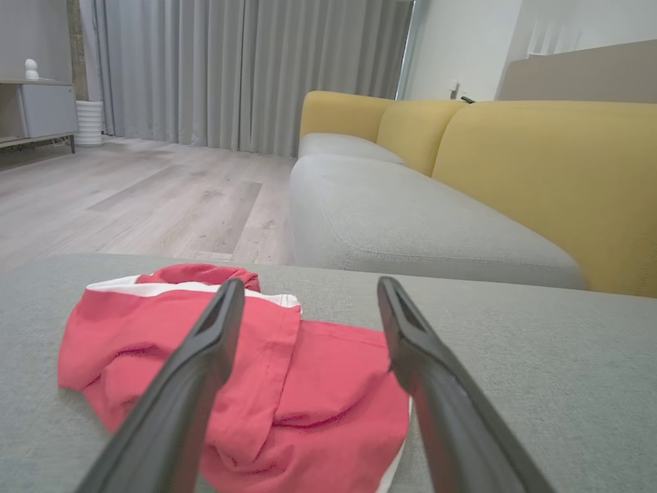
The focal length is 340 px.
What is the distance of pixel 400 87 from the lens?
3309mm

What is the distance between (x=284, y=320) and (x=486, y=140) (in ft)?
4.063

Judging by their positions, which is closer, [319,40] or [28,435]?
[28,435]

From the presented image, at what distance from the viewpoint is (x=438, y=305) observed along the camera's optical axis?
363mm

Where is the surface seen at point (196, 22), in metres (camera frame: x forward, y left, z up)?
(2.998, 1.192, 2.029)

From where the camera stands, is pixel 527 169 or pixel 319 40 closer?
pixel 527 169

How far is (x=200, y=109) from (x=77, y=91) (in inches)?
41.14

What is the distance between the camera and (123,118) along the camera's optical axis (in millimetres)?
3187

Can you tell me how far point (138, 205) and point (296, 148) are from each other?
2181 millimetres

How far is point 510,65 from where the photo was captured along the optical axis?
1664 millimetres

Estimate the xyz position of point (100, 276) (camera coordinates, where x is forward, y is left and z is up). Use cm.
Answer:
(33.6, 24.1, -3.1)

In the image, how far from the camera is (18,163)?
1.930 meters

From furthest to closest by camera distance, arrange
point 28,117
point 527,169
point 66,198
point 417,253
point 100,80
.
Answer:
point 100,80, point 28,117, point 66,198, point 527,169, point 417,253

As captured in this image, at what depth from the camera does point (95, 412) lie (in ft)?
0.601

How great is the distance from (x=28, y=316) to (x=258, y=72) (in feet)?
11.286

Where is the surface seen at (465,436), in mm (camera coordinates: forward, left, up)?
(61, -25, -35)

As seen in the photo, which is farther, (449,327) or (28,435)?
(449,327)

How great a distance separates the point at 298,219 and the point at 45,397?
84.0 centimetres

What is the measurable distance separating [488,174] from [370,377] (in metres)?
1.159

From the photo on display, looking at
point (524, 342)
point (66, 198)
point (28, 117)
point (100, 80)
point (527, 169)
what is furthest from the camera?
point (100, 80)

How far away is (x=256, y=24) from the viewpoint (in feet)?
10.034

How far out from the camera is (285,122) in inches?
133.91

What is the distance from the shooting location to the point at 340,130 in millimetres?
2720
